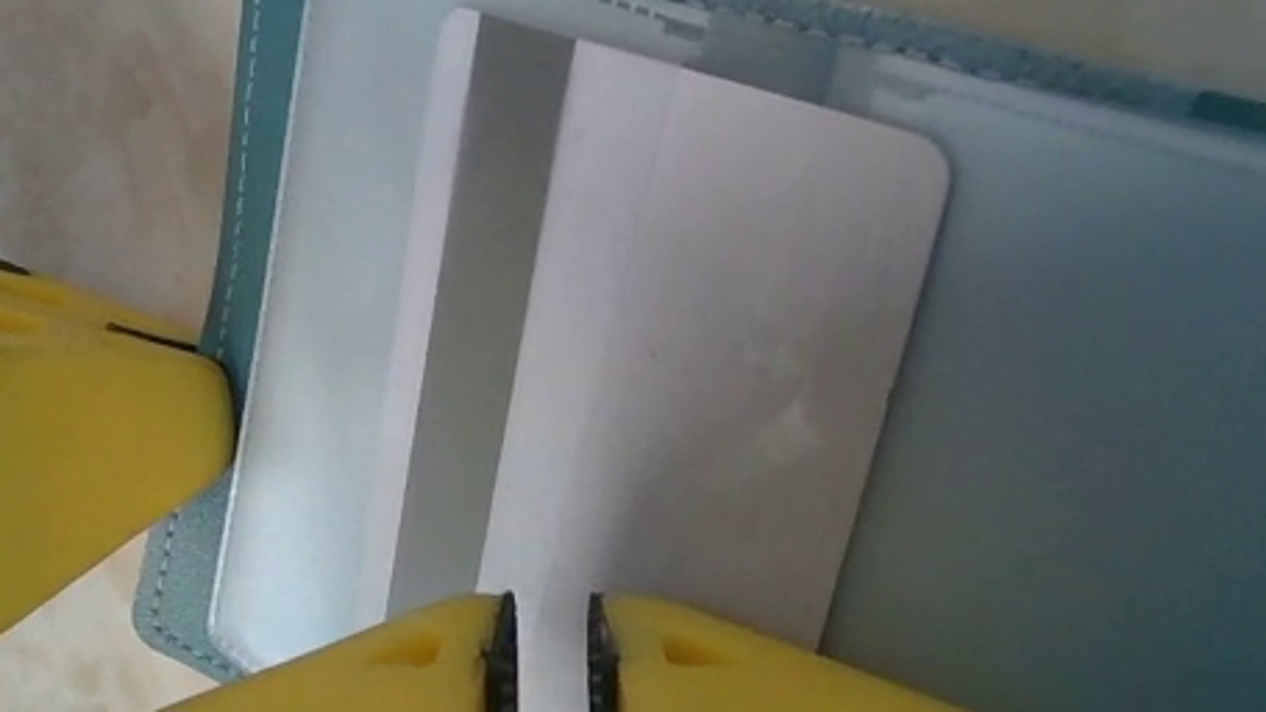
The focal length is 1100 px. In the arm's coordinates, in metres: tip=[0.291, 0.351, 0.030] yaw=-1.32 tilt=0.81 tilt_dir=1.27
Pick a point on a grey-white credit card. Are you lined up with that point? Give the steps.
Grey-white credit card: at (702, 335)
Where the gripper would land if it went straight down: (610, 620)
Offset right in the image: about 0.009 m
Offset up in the image: about 0.027 m
Image right, in the arm's axes = (cos(yaw), sin(yaw)) = (cos(-1.32), sin(-1.32)) = (0.248, -0.969)
Image up, in the arm's axes = (-sin(yaw), cos(yaw)) = (0.969, 0.248)
Move = offset right * image right + offset up * image up = 0.009 * (0.248, -0.969) + 0.027 * (0.969, 0.248) = (0.028, -0.002) m
Target = tip + move = (0.291, 0.351) + (0.028, -0.002) = (0.319, 0.349) m
Distance to move = sqrt(0.028^2 + (-0.002)^2) = 0.028 m
Lined up (within 0.02 m)? 0.028 >= 0.02, so no
